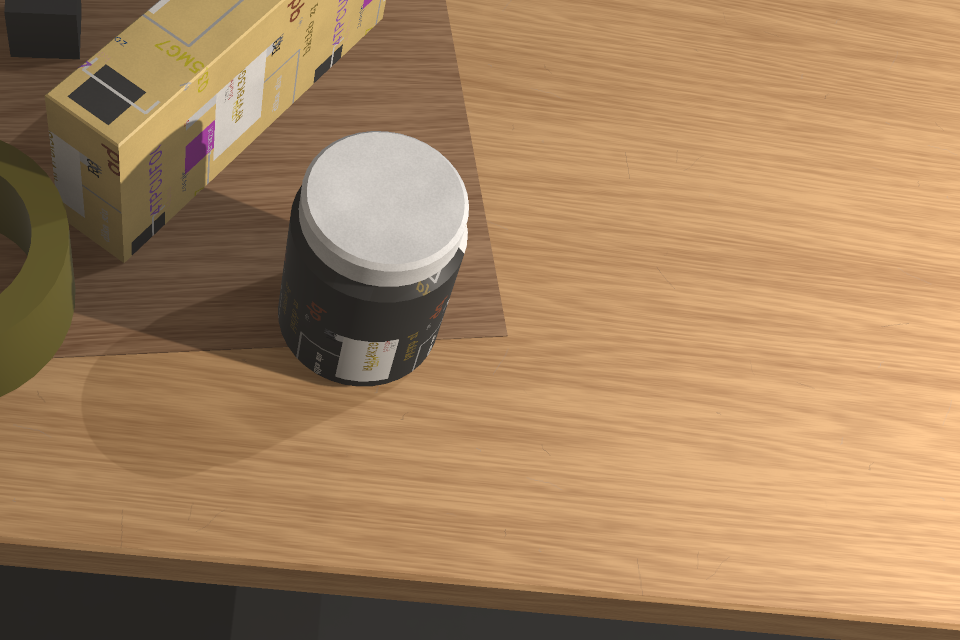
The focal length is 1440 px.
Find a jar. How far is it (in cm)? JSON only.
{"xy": [371, 257], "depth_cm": 52.9}
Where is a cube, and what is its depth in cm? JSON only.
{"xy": [44, 28], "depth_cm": 64.6}
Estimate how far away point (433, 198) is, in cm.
54.7
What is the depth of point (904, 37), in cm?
77.7
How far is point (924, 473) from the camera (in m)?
0.643
